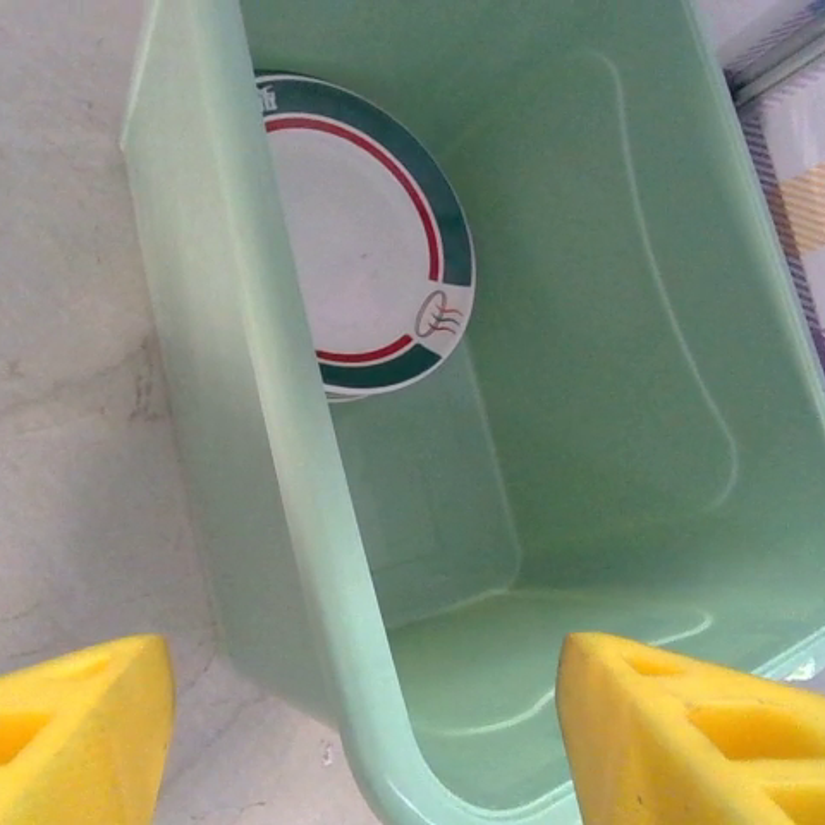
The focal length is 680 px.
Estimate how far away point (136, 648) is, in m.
0.083
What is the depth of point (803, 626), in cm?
25.6
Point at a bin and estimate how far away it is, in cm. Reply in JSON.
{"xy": [623, 464], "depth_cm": 36.6}
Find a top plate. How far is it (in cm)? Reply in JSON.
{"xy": [375, 222], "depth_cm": 39.2}
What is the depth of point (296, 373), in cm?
16.9
